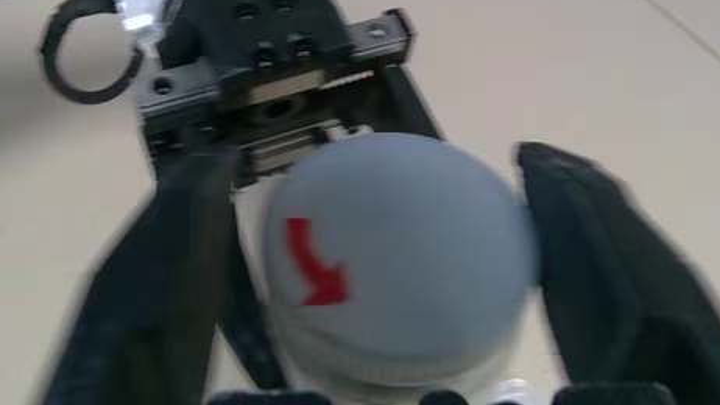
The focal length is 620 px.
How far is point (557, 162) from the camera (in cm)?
10.9
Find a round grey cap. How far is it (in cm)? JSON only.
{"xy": [384, 264], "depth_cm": 10.6}
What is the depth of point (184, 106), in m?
0.151
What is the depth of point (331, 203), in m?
0.115
